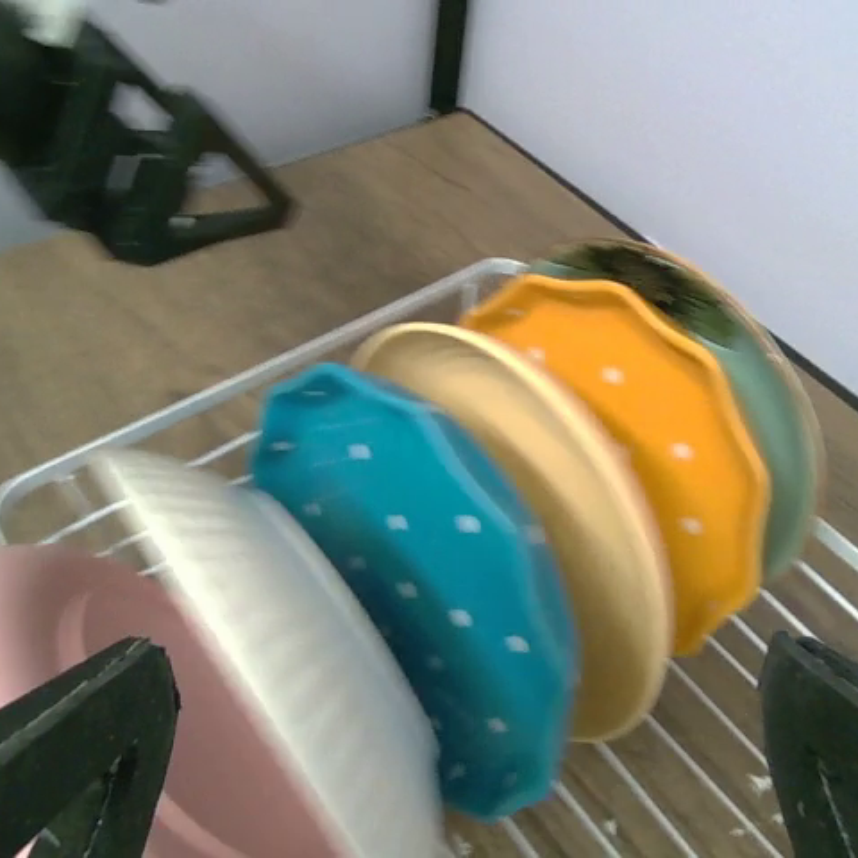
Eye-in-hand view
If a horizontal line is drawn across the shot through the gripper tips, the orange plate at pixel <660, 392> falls above it.
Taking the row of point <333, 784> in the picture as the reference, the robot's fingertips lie above it.
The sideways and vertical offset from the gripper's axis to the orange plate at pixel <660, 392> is 0.082 m right and 0.039 m down.
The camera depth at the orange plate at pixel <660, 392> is 0.294 m.
